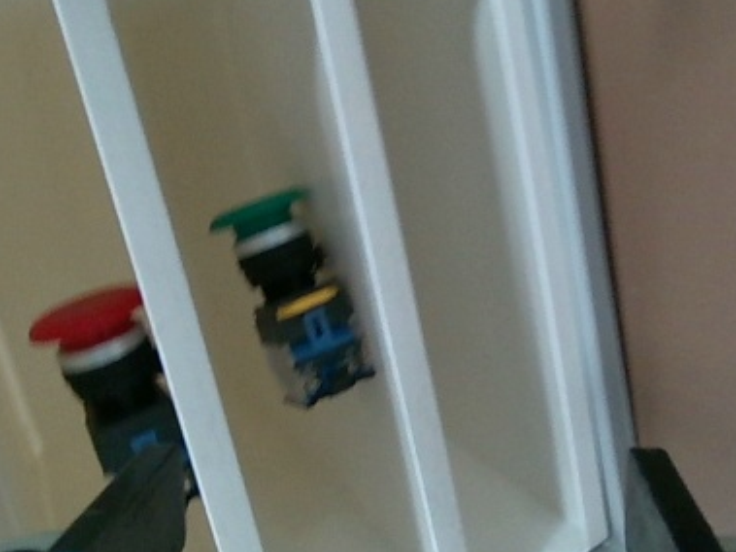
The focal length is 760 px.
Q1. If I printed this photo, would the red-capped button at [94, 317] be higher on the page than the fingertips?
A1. Yes

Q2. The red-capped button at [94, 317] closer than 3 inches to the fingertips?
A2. No

